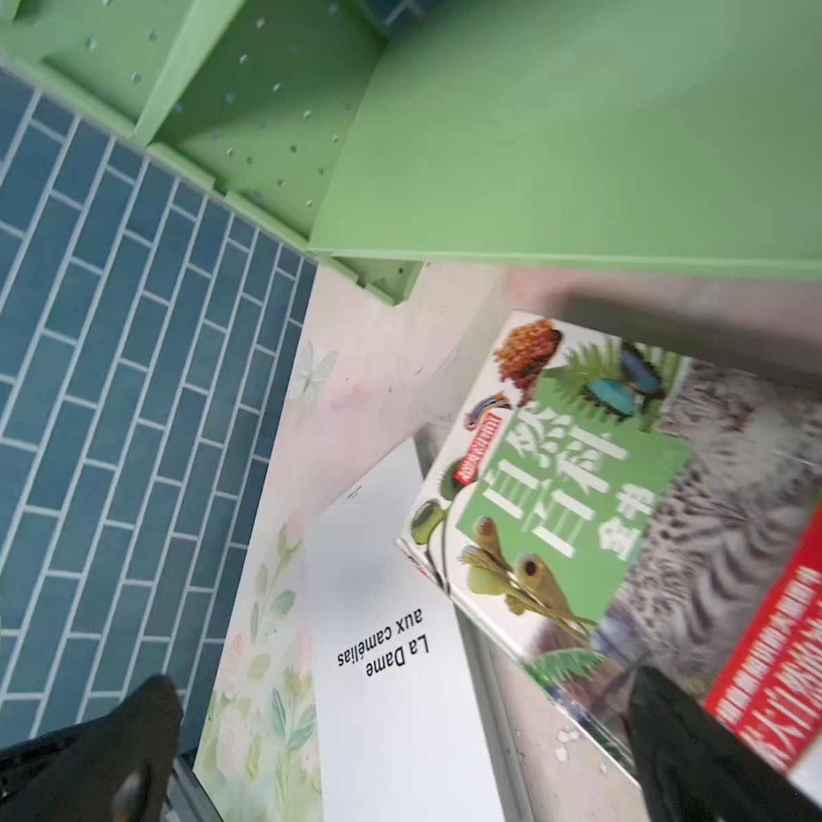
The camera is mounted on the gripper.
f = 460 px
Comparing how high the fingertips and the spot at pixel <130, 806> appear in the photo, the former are higher.
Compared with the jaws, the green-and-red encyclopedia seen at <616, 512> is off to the right.
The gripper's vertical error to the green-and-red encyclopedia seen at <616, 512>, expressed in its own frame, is 0.06m down.
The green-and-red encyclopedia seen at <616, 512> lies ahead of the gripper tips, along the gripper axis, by 0.14m.
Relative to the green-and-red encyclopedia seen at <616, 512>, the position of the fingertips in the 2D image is lower.
